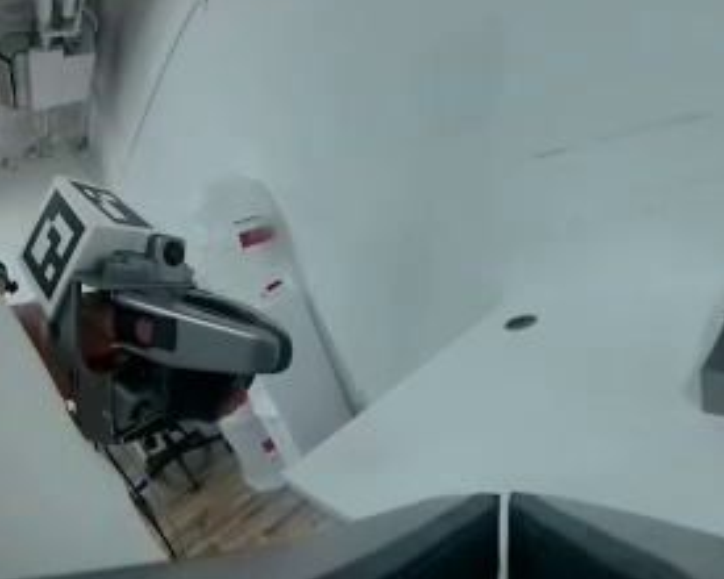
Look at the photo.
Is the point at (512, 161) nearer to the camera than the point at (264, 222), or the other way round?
the point at (512, 161)
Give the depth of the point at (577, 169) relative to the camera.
around 24.3 inches
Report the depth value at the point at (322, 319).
around 61.1 inches
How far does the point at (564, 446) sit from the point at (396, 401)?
around 11.7 inches
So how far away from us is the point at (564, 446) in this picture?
around 14.2 inches
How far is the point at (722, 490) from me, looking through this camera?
around 8.3 inches
